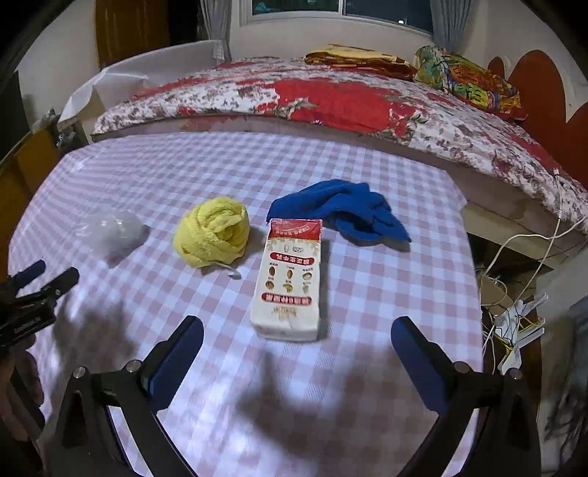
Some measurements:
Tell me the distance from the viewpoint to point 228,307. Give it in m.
0.201 m
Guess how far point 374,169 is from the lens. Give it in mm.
336 mm
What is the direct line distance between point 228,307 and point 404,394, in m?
0.176 m
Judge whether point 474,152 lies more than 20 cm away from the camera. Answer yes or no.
yes
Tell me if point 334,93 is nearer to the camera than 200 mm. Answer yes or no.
no
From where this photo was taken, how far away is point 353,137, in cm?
40.0 cm
